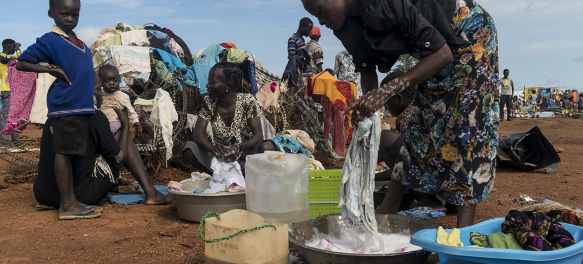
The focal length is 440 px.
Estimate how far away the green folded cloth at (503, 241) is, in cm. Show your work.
Opposite edges: (487, 235), (522, 249)
Real size ≈ 15.7 cm
Apparent size = √((522 − 487)² + (249 − 235)²) = 38 px
Distance = focal length × real size / apparent size = 440 × 15.7 / 38 = 181.8 cm
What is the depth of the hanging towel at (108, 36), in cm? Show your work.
Opposite edges: (96, 40), (120, 40)
Real size ≈ 33.5 cm
Apparent size = 120 − 96 = 24 px
Distance = focal length × real size / apparent size = 440 × 33.5 / 24 = 614.2 cm
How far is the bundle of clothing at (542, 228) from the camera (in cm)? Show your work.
Opposite edges: (501, 231), (572, 235)
Real size ≈ 29.0 cm
Apparent size = √((572 − 501)² + (235 − 231)²) = 71 px
Distance = focal length × real size / apparent size = 440 × 29.0 / 71 = 179.7 cm
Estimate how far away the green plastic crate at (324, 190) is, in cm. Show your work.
Opposite edges: (324, 169), (324, 214)
Real size ≈ 32.7 cm
Apparent size = 214 − 169 = 45 px
Distance = focal length × real size / apparent size = 440 × 32.7 / 45 = 319.7 cm
